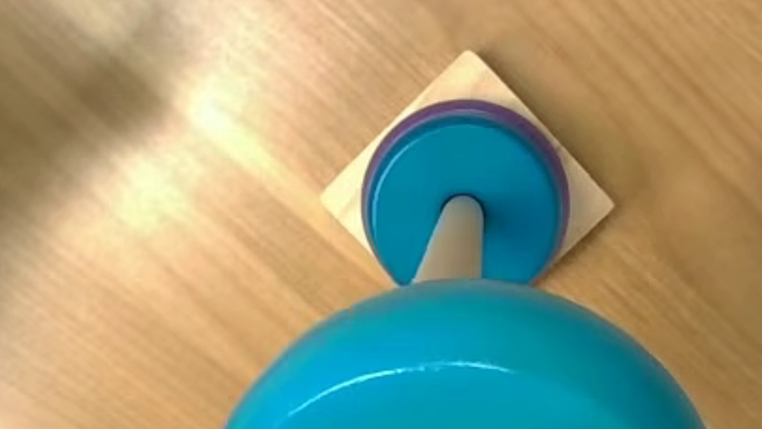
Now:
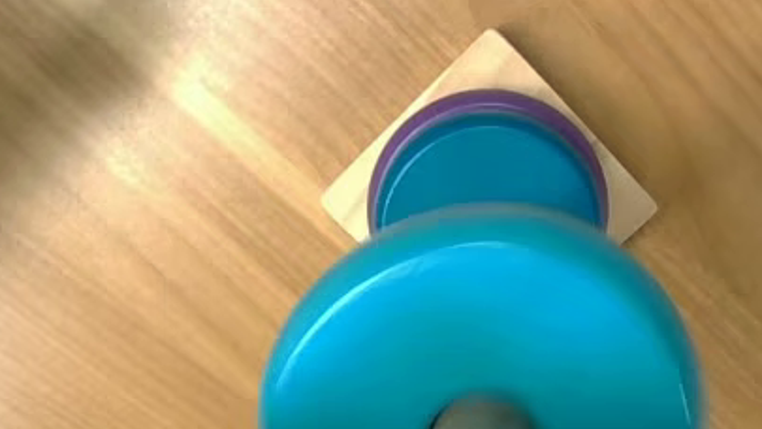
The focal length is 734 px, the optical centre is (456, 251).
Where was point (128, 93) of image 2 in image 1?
[150, 115]
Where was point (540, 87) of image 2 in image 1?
[510, 98]
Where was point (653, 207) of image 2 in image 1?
[610, 204]
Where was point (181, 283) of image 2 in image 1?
[194, 282]
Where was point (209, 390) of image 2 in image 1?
[218, 380]
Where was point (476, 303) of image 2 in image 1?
moved
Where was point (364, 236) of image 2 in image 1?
[355, 232]
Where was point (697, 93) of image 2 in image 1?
[643, 103]
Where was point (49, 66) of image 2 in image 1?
[82, 92]
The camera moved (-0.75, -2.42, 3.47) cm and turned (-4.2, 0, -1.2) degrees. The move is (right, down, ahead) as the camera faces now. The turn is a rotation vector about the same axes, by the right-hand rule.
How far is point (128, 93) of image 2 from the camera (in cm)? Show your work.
Same point in image 1: (150, 115)
Lens distortion: small
Corrected for the turn = (150, 115) rotated by (4.2, 0, 1.2) degrees = (148, 52)
Shift in y = 52 - 93 = -41 px
Pixels from centre = 52 - 251 = -199 px
Depth = (focal length * move down - pixels from centre * move ahead) / shift = (734 * (-2.42) - (-199) * 3.47) / (-41) = (-1776.28 - (-690.53)) / (-41) = -1085.75 / (-41) = 26.5 cm
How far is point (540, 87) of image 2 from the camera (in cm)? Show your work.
Same point in image 1: (510, 98)
Lens distortion: small
Corrected for the turn = (510, 98) rotated by (4.2, 0, 1.2) degrees = (515, 42)
Shift in y = 42 - 87 = -45 px
Pixels from centre = 42 - 251 = -209 px
Depth = (focal length * move down - pixels from centre * move ahead) / shift = (734 * (-2.42) - (-209) * 3.47) / (-45) = (-1776.28 - (-725.23)) / (-45) = -1051.05 / (-45) = 23.4 cm
